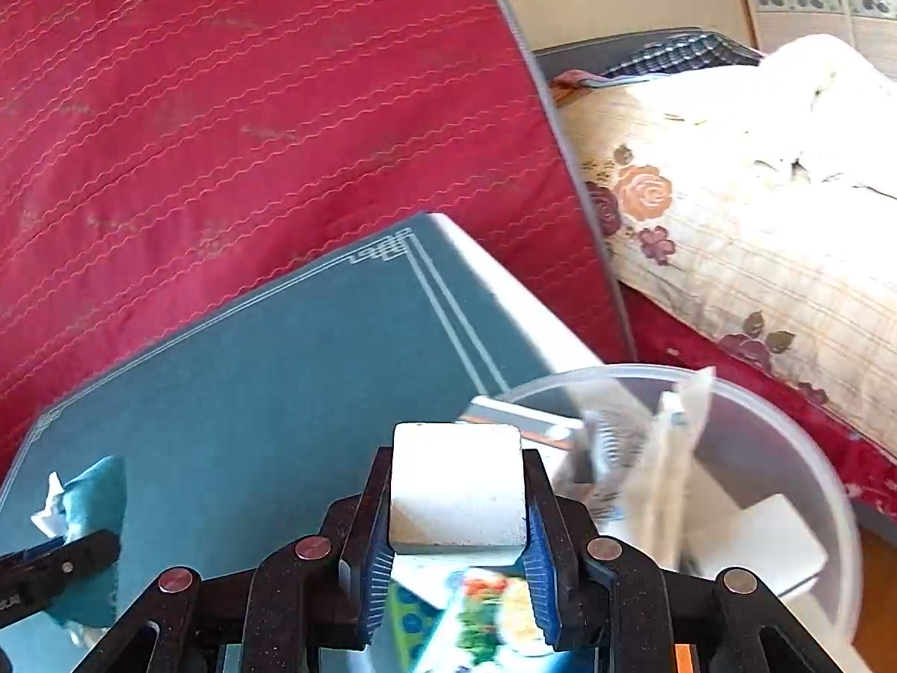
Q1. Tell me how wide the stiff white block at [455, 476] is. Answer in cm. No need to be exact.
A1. 3 centimetres

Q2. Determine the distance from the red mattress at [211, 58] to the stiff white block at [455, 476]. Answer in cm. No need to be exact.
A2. 81 centimetres

